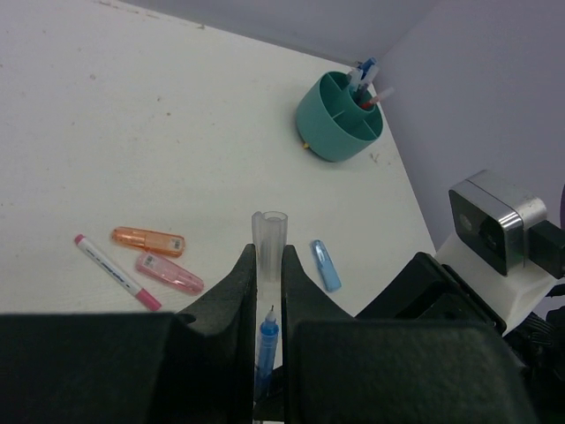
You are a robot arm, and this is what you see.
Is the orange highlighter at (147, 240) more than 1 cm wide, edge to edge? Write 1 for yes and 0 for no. 1
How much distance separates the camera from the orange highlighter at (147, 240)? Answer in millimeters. About 417 mm
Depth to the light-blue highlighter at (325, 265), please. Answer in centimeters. About 55.2 cm
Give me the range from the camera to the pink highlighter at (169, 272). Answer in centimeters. About 41.7 cm
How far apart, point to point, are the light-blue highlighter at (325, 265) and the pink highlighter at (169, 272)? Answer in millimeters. About 244 mm
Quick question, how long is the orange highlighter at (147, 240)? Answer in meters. About 0.085 m
